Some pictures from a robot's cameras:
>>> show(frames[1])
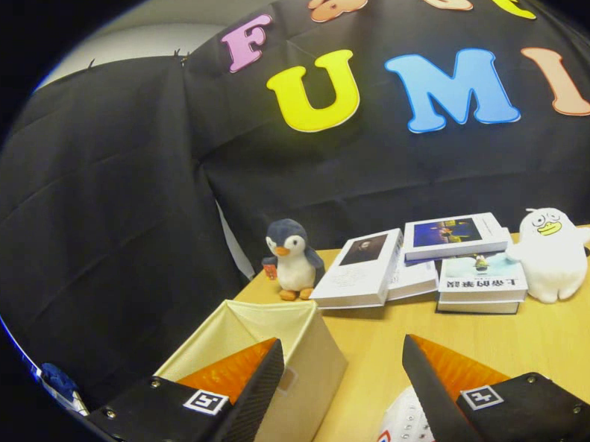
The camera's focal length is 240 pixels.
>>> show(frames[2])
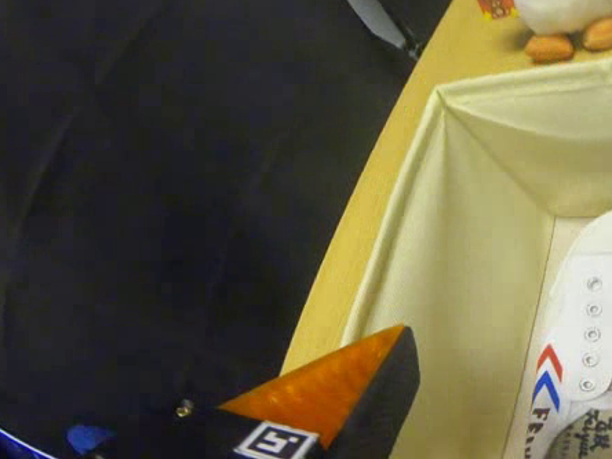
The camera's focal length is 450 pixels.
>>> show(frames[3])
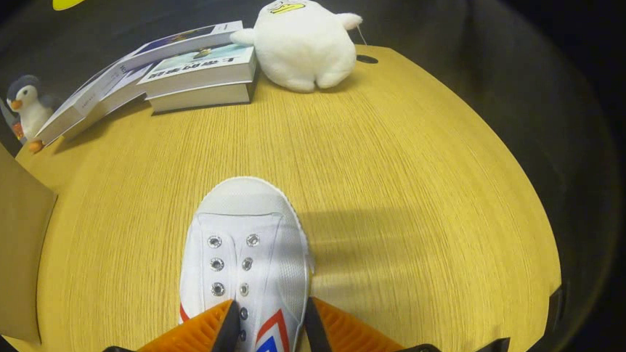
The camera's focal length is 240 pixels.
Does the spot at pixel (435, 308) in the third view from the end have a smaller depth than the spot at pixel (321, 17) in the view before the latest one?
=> yes
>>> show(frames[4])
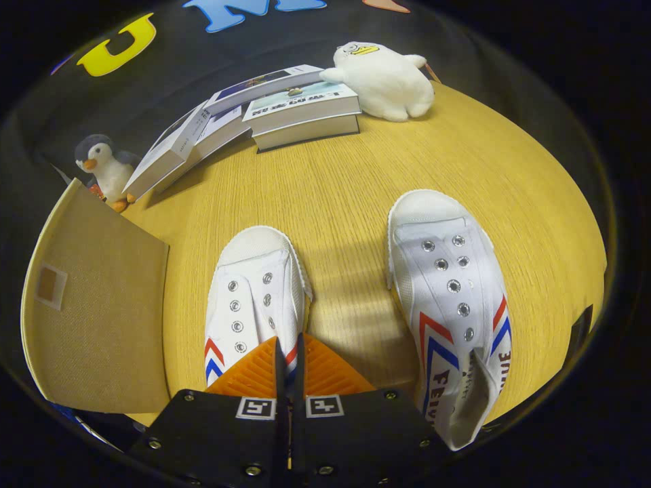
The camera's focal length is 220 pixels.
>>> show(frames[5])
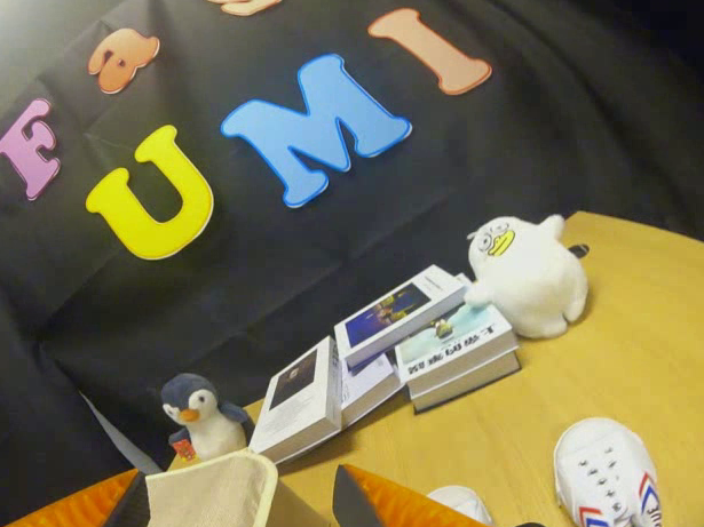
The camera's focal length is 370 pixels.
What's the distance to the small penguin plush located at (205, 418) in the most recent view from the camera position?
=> 56.1 cm
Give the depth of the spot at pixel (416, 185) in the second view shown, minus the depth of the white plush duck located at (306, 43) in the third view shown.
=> -5.5 cm
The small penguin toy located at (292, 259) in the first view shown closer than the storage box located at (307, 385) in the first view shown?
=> no
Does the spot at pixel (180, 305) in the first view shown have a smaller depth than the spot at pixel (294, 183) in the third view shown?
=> no
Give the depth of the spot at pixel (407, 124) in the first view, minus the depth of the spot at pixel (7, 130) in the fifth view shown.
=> -14.8 cm
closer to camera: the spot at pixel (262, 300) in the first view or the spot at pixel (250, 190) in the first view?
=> the spot at pixel (262, 300) in the first view
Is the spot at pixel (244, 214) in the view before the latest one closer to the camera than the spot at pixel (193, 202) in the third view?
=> no
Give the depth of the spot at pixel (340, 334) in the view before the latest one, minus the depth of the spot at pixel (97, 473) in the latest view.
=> -56.6 cm
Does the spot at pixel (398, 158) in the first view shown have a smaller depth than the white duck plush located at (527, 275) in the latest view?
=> no
